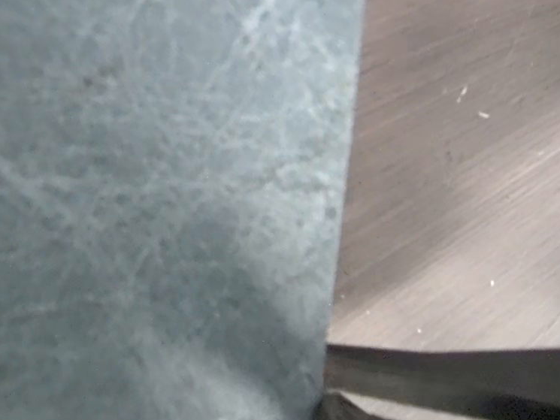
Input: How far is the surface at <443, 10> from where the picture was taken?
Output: about 15.8 cm
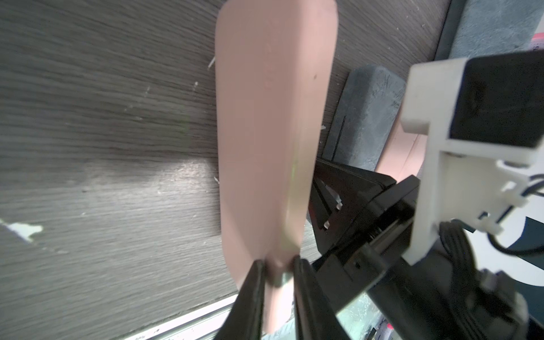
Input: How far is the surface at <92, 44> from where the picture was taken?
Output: about 8.6 cm
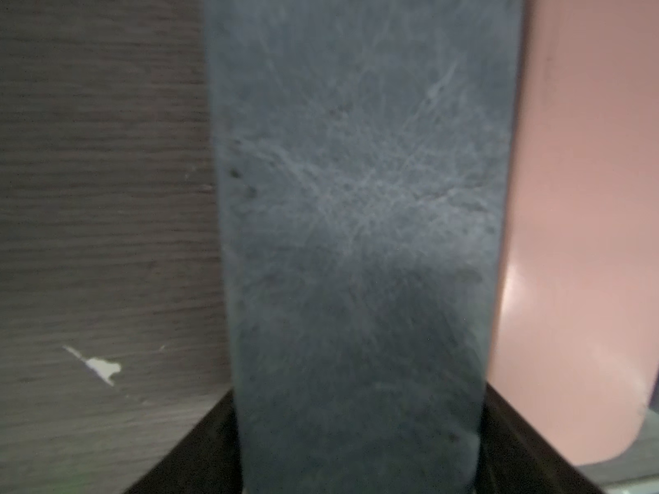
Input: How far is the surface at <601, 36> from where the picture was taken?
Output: about 6.1 cm
